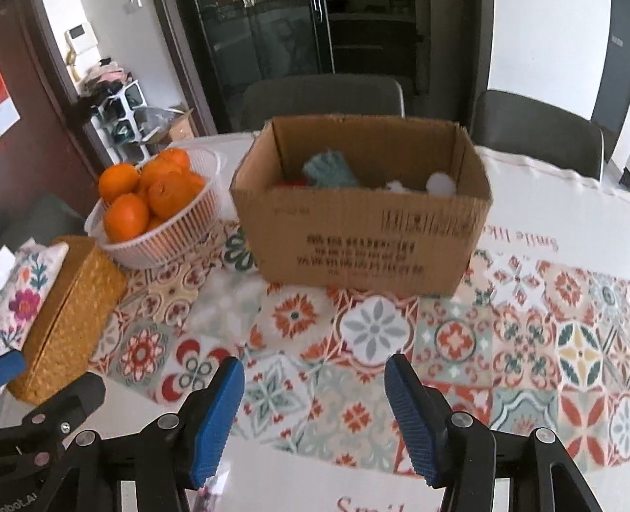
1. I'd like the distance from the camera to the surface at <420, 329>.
Around 31.1 centimetres.
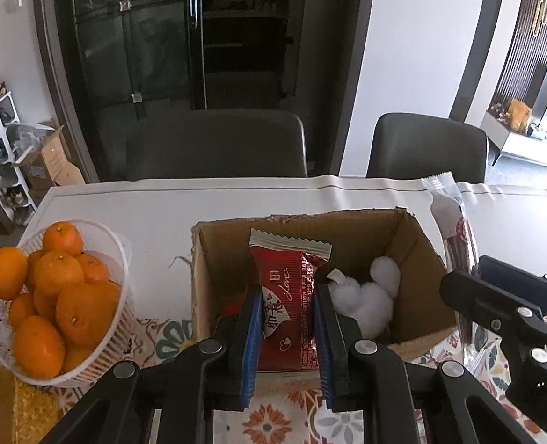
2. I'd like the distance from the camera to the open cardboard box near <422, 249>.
Around 27.8 centimetres.
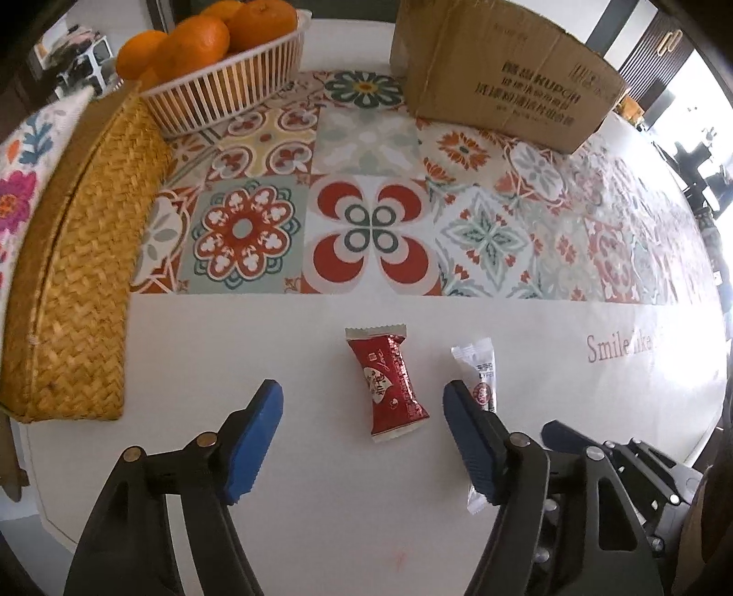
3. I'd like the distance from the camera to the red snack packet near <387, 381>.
Around 14.8 centimetres.
